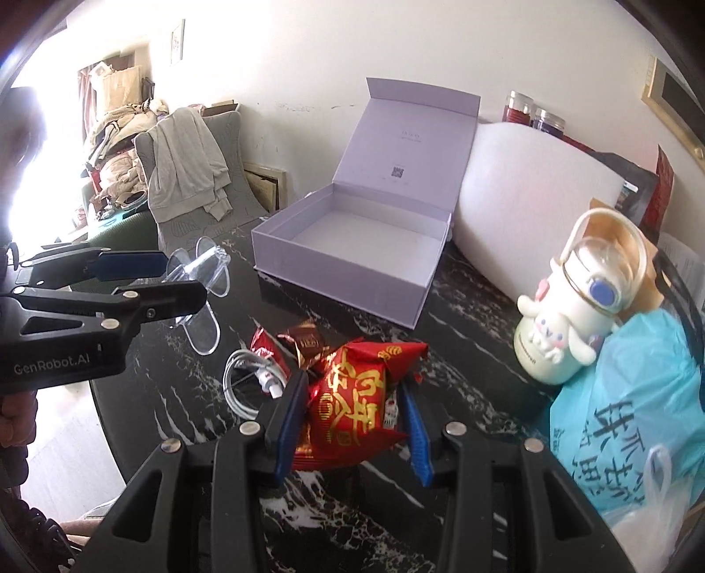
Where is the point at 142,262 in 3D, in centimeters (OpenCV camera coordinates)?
(-13.8, -2.8, 13.8)

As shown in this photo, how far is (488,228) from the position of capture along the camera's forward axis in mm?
354

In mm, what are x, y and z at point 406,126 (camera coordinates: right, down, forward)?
(104, -336, 423)

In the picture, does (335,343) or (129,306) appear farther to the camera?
(335,343)

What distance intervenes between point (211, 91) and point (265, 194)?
31.08 inches

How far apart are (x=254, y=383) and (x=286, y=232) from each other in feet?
0.773

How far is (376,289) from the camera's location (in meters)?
0.285

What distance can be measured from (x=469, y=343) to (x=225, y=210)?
0.955 meters

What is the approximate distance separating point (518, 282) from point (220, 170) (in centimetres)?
100.6

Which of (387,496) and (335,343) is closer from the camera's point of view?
(387,496)

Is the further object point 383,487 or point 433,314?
point 433,314

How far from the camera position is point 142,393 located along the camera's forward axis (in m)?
0.202

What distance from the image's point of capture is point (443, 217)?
1.360 feet

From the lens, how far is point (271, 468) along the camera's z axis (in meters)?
0.065

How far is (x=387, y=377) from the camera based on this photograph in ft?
0.350

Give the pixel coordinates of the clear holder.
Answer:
(198,273)

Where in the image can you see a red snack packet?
(352, 405)

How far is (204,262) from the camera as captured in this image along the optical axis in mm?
133

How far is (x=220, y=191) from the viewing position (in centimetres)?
87.9
